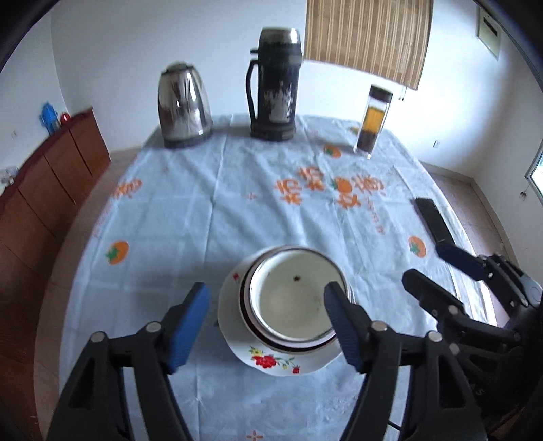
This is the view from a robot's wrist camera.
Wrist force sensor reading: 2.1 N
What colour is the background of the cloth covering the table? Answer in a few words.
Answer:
Light blue
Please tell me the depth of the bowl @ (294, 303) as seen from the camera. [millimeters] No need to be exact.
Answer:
270 mm
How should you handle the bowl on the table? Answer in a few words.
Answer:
Grip the rim gently
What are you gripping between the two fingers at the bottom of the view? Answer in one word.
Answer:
Nothing
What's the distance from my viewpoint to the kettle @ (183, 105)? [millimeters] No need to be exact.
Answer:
449 mm
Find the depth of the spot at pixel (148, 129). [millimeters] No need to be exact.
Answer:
1708 mm
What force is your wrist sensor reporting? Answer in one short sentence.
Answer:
My wrist force sensor reads 2.1 N.
